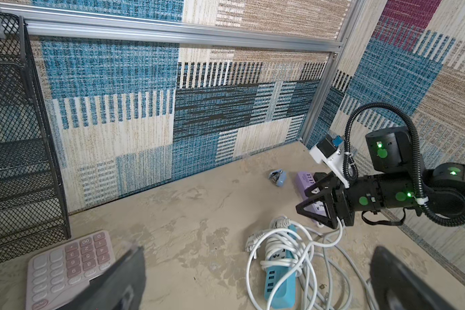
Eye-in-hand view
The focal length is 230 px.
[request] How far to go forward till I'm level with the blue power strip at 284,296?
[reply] 18.6 cm
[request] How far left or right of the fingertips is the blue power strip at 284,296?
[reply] right: 4.8 cm
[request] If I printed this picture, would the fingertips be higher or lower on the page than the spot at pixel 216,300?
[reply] higher
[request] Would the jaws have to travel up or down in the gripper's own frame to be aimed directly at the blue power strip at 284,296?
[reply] down
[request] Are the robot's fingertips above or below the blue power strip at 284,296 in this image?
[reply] above
